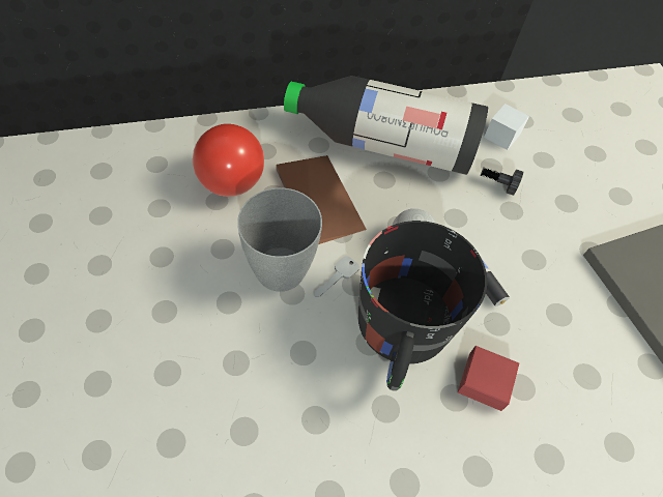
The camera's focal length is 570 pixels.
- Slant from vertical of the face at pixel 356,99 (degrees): 65
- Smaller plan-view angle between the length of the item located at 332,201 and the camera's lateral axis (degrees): 68
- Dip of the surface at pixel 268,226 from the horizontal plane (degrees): 80
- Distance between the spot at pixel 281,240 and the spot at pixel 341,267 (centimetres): 5.9
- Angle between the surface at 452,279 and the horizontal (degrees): 86
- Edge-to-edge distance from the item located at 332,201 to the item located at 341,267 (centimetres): 2.1
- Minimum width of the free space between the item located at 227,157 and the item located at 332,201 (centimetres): 2.0
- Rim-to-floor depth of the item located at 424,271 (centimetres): 7.6
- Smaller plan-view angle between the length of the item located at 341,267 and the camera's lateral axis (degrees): 46
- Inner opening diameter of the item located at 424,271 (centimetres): 8.6
